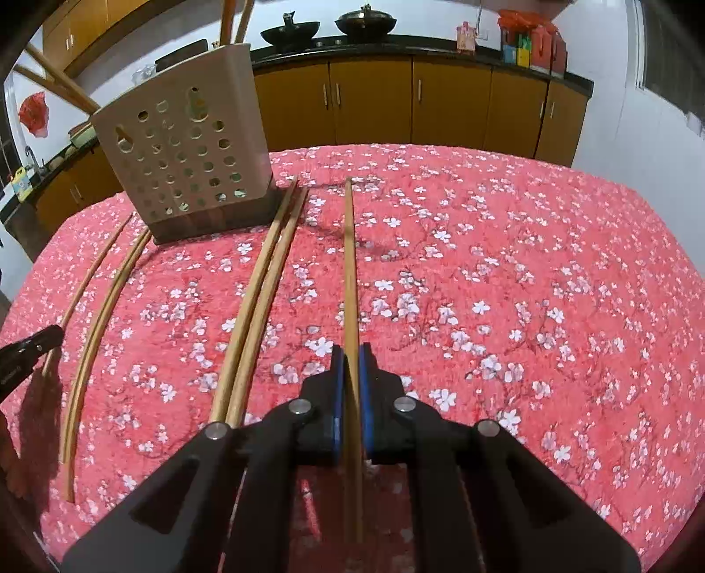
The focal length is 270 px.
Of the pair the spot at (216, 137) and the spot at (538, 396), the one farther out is the spot at (216, 137).
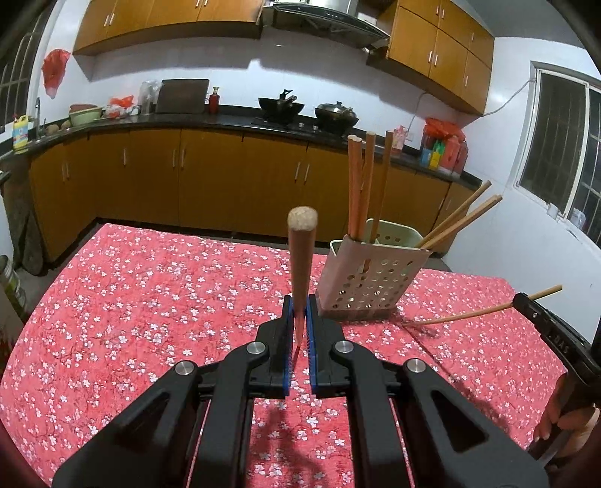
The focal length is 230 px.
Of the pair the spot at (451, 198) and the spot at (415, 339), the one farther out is the spot at (451, 198).
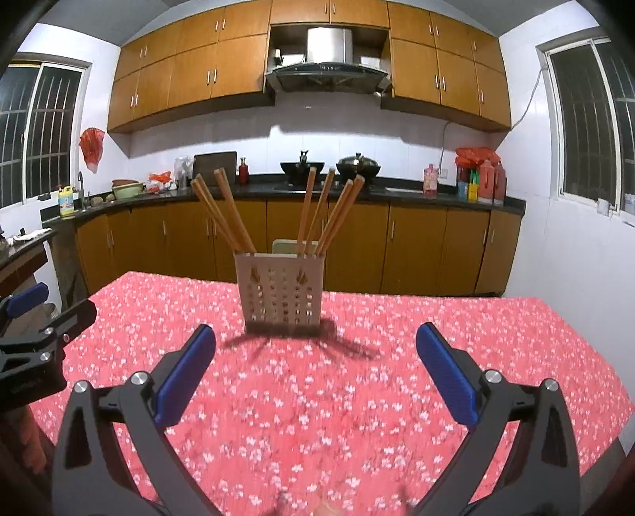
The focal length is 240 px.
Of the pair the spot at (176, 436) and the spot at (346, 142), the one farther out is the spot at (346, 142).
